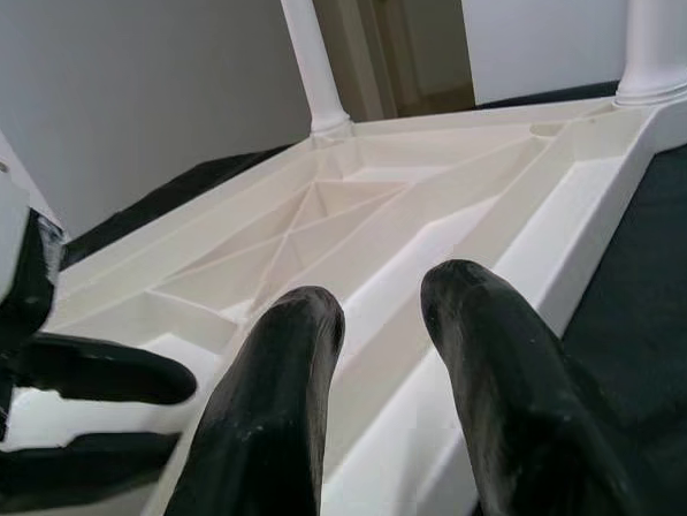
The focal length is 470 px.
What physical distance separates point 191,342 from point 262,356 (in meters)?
0.233

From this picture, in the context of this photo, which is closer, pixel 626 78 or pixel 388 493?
pixel 388 493

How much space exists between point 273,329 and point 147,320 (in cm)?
26.0

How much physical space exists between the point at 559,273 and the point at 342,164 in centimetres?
32.5

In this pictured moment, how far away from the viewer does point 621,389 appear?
0.171m

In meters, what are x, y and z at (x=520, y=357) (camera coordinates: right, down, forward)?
(0.024, 0.014, 0.064)

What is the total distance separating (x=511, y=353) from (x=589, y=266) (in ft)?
0.609

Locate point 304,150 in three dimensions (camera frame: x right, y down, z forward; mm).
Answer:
(-41, -113, 489)

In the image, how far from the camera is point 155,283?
32.3 centimetres

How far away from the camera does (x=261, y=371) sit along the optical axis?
0.066 meters

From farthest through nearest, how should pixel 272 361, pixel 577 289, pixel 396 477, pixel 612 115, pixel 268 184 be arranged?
pixel 268 184
pixel 612 115
pixel 577 289
pixel 396 477
pixel 272 361

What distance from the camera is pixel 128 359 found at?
0.202 metres

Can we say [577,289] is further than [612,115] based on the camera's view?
No

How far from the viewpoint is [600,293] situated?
220 mm

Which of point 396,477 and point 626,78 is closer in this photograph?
point 396,477

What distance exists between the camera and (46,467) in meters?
0.163

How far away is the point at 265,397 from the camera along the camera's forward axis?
0.061 meters

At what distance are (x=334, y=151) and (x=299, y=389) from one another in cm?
44.7

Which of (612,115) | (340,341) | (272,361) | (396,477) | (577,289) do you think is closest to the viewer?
(272,361)

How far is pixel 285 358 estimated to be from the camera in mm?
67

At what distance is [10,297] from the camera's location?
110mm

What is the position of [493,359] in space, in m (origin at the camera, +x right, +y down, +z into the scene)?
(0.021, 0.014, 0.066)

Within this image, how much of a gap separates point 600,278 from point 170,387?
0.695ft
